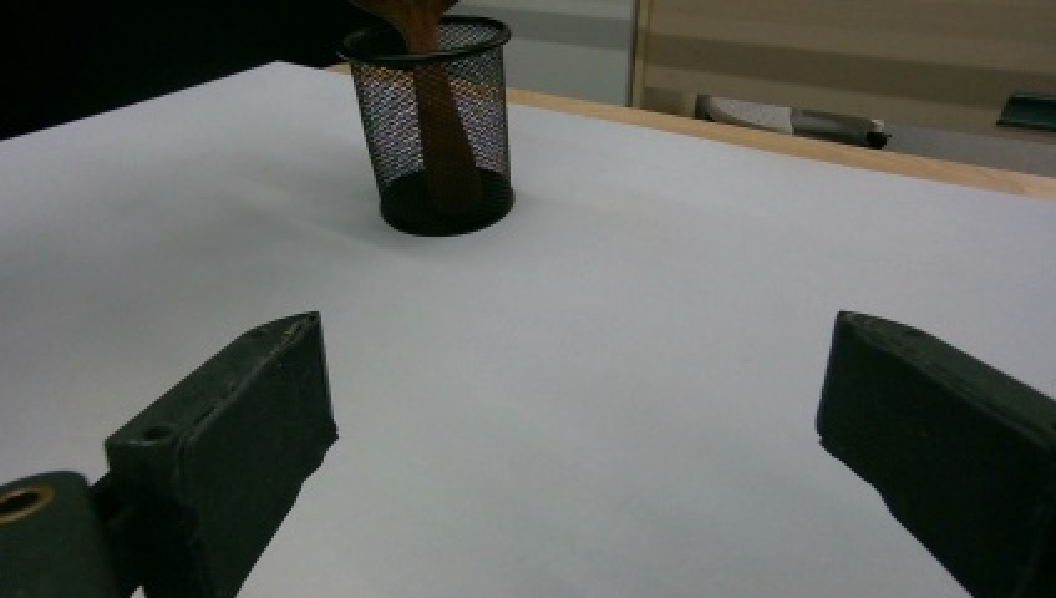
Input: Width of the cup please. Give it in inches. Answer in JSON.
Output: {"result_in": 3.1}
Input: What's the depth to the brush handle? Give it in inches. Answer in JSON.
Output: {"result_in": 11.0}
